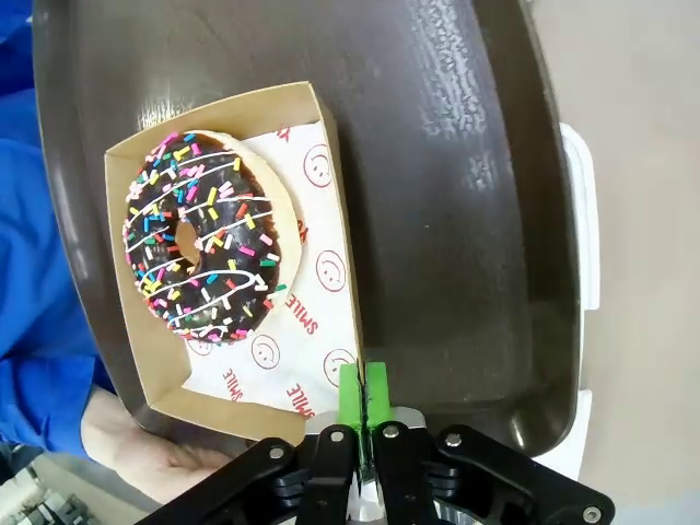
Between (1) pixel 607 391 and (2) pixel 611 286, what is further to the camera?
(1) pixel 607 391

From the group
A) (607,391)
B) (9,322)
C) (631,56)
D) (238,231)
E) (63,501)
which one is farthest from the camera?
(63,501)

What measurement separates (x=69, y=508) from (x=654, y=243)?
6.502 m

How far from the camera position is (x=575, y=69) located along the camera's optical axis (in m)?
0.289

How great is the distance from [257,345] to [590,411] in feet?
1.232

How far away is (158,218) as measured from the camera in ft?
0.526

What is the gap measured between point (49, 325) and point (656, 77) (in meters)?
0.664

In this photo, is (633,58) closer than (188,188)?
No

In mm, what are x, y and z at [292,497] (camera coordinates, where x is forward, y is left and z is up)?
(91, 15, -60)

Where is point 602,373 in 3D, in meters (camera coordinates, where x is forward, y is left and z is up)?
(0.367, -0.282, -0.118)

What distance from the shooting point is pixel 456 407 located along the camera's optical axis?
0.198 m

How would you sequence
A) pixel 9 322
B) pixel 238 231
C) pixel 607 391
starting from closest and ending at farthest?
1. pixel 238 231
2. pixel 9 322
3. pixel 607 391

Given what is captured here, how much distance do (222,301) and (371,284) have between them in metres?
0.072

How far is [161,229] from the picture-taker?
16.1 centimetres

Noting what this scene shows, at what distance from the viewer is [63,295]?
0.339 metres

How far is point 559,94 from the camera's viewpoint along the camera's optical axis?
0.992 feet

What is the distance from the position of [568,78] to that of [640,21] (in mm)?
110

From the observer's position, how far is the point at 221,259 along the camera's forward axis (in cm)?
15.4

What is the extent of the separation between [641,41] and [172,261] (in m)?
0.425

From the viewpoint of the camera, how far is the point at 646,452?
374 mm

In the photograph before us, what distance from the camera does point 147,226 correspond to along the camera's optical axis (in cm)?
16.2

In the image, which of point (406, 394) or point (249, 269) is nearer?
point (249, 269)

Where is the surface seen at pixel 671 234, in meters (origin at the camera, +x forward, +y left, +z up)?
(0.302, -0.324, 0.033)
